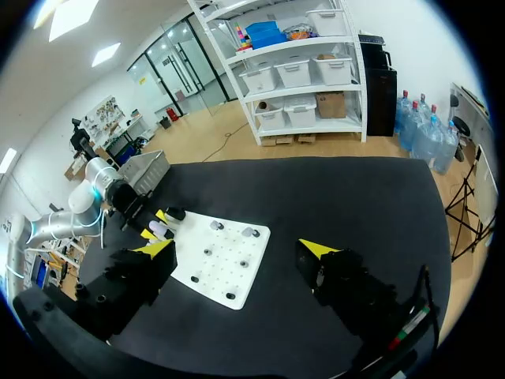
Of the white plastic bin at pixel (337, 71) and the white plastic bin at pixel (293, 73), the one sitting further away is the white plastic bin at pixel (293, 73).
